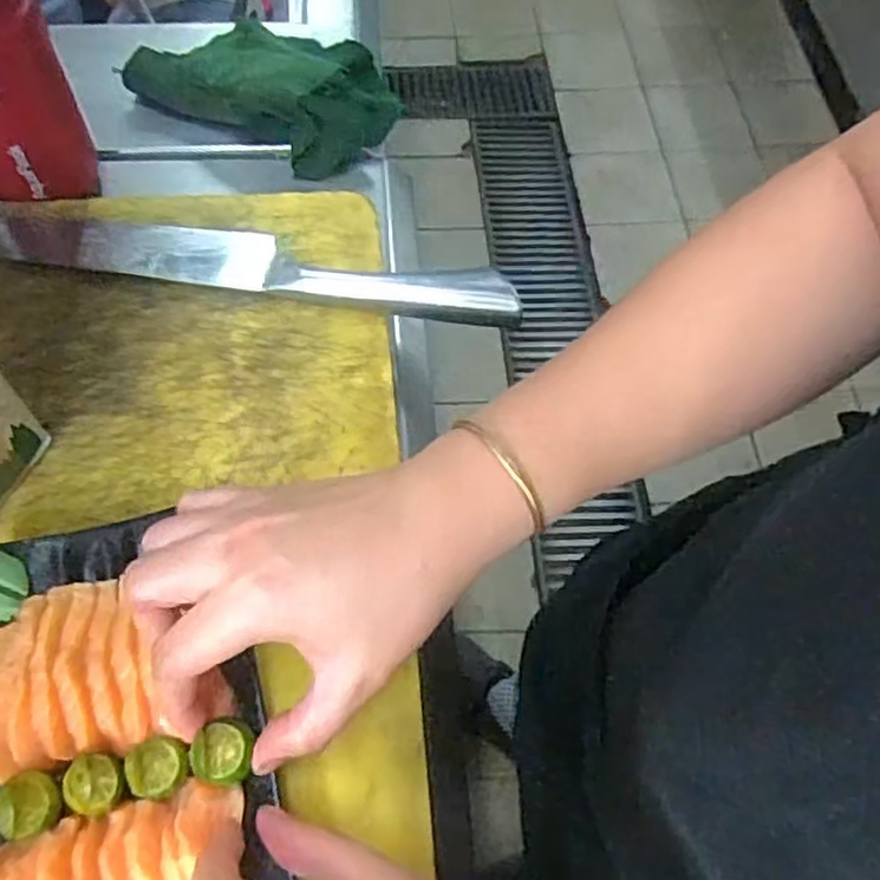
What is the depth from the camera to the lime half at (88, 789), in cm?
30.0
